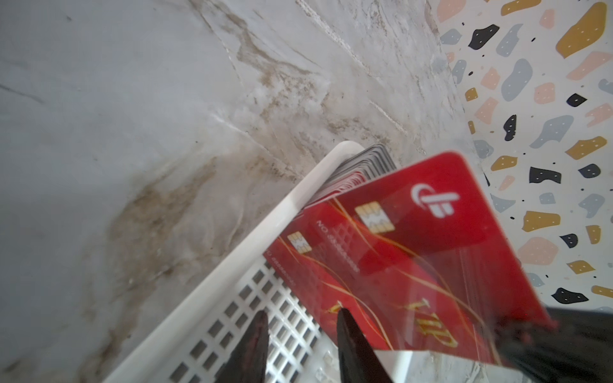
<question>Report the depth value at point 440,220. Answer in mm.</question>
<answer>62 mm.</answer>
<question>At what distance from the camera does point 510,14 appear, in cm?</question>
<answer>It's about 36.2 cm away.</answer>
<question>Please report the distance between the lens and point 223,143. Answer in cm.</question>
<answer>It's about 11.3 cm away.</answer>
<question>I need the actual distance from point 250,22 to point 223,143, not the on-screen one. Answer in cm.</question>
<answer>Best guess: 8.5 cm.</answer>
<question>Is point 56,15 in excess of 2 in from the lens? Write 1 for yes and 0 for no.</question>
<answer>1</answer>
